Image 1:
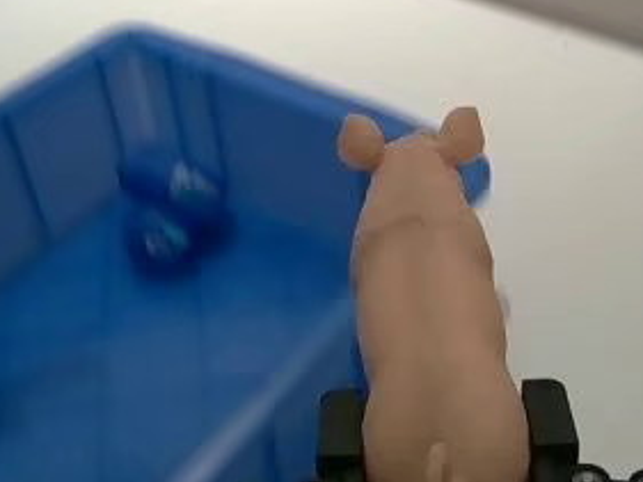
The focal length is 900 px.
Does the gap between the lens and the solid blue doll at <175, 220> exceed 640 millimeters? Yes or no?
no

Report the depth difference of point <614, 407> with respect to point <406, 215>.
135 millimeters

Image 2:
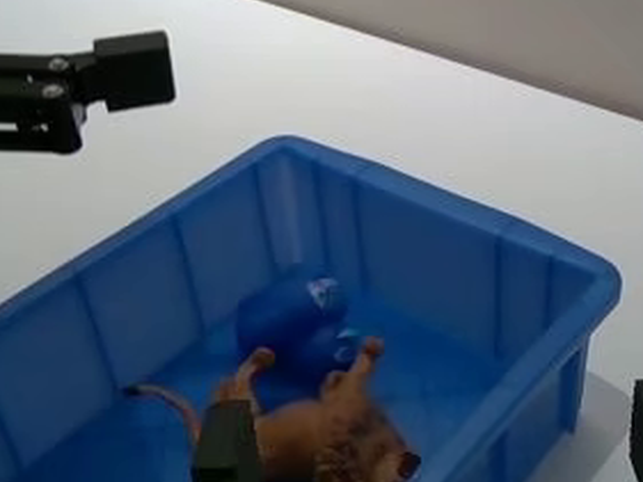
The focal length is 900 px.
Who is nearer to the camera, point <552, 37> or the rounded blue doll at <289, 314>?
the rounded blue doll at <289, 314>

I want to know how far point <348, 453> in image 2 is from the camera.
332 millimeters

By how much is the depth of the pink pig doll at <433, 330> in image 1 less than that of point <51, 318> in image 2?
187 millimeters

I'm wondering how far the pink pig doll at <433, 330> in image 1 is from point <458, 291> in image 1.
10 millimeters

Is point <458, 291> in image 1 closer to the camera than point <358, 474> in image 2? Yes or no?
yes

